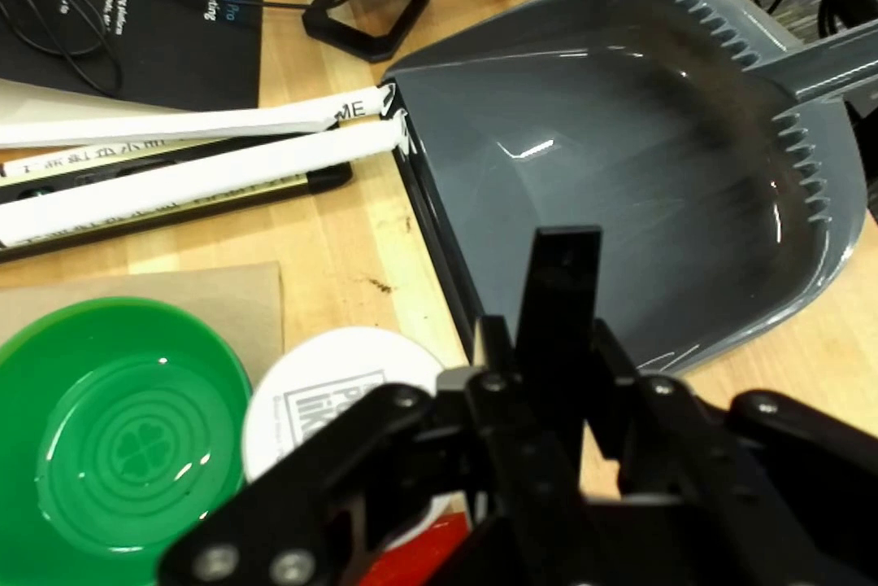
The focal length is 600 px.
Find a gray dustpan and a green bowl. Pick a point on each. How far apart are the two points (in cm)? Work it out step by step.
Gray dustpan: pixel (601, 115), depth ≈ 35.9 cm
Green bowl: pixel (92, 462), depth ≈ 27.4 cm
Offset in the image plane ≈ 31.7 cm
Depth offset = 35.9 - 27.4 = 8.5 cm
Straight-line distance = sqrt(offset in the image plane^2 + depth offset^2) = sqrt(31.7^2 + 8.5^2) = 32.8 cm
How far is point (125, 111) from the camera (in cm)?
33.3
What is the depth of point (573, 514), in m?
0.08
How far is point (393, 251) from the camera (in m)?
0.33
